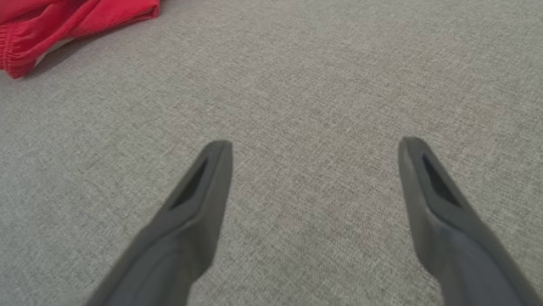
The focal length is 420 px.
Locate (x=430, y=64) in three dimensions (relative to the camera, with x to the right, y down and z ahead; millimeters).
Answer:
(83, -46, 206)

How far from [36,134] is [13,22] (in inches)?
3.94

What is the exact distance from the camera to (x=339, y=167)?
0.571 feet

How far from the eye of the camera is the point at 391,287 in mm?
136

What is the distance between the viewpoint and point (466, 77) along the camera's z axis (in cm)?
19.1

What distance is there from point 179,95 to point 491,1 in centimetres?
20.6

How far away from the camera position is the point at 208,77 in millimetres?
248

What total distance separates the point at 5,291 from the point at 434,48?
0.234 metres

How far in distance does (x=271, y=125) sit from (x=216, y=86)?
5.4cm

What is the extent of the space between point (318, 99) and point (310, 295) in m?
0.098

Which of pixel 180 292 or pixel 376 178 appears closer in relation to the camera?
pixel 180 292

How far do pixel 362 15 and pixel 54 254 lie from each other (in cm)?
21.1

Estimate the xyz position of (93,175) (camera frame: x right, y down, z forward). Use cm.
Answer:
(-8.8, 1.0, 22.3)

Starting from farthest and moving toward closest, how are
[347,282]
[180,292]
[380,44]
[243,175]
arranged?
[380,44], [243,175], [347,282], [180,292]

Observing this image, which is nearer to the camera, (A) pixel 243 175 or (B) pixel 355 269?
(B) pixel 355 269

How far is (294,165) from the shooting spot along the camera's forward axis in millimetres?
182

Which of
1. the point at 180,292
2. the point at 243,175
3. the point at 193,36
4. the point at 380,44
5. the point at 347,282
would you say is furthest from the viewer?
the point at 193,36

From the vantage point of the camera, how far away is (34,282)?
0.638 ft

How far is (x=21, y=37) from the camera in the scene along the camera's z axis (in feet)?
0.991

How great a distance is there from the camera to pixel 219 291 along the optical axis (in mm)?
157

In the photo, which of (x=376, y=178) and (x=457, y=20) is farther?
(x=457, y=20)

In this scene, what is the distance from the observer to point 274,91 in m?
0.222

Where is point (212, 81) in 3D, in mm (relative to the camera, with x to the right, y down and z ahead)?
(-34, -42, 245)
